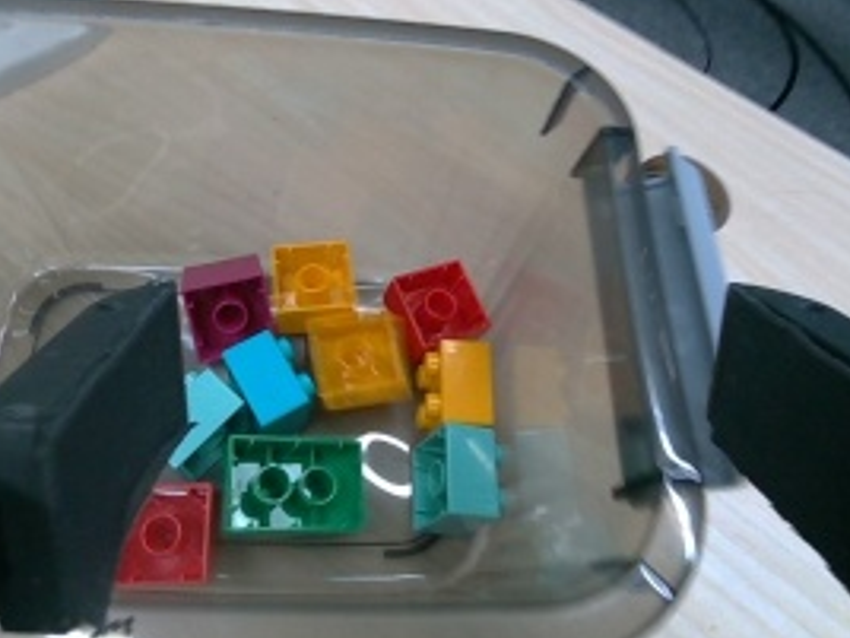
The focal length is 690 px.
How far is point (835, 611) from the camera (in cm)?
26.0
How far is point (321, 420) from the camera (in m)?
0.273
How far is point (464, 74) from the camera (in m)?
0.207
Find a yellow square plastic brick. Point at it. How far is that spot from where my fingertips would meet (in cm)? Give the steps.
Where the fingertips would meet: pixel (440, 312), depth ≈ 11.2 cm
Yellow square plastic brick: pixel (359, 372), depth ≈ 26.5 cm
Forward = object depth − fingertip depth = 26.5 − 11.2 = 15.3 cm
Right of the fingertips ≈ -1.9 cm
Down from the fingertips ≈ 3.2 cm
Total distance = √(forward² + right² + down²) = √(15.3² + (-1.9)² + 3.2²) = 15.7 cm
